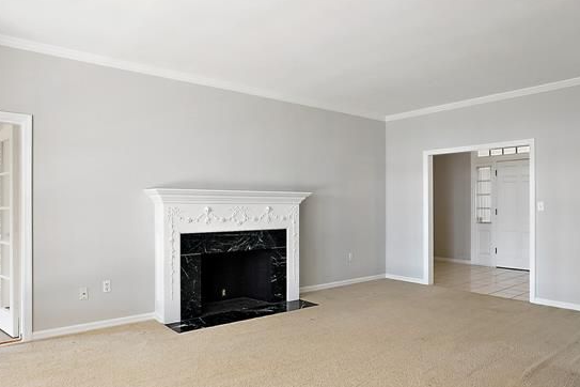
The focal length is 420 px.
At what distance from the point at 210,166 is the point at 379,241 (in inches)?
123

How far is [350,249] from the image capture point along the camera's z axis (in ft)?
20.9

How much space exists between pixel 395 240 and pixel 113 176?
4.27m

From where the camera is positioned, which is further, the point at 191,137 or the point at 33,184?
the point at 191,137

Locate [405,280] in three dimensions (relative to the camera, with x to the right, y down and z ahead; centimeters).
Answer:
(182, 137, 648)

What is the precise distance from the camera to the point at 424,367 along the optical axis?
2997mm

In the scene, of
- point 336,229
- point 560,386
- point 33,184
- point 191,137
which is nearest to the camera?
point 560,386

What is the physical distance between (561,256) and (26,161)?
5.65 metres

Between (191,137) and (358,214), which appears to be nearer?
(191,137)

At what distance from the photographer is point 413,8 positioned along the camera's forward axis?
3.15 meters

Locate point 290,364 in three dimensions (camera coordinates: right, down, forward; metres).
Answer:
(0.00, 1.30, 3.14)

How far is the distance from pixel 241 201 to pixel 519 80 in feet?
11.4

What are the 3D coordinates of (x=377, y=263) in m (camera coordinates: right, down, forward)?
(1.43, 1.14, 6.72)

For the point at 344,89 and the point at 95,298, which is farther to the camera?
the point at 344,89

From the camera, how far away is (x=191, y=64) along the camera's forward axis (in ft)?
15.0

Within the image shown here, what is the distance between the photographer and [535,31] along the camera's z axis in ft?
11.5

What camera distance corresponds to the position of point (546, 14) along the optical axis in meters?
3.18

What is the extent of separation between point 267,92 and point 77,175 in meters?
2.44

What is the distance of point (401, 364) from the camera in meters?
3.07

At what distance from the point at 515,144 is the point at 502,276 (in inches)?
112

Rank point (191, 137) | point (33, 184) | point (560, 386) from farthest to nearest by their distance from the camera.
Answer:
point (191, 137) > point (33, 184) > point (560, 386)

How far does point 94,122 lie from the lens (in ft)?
14.0

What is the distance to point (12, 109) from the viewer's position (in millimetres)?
3908
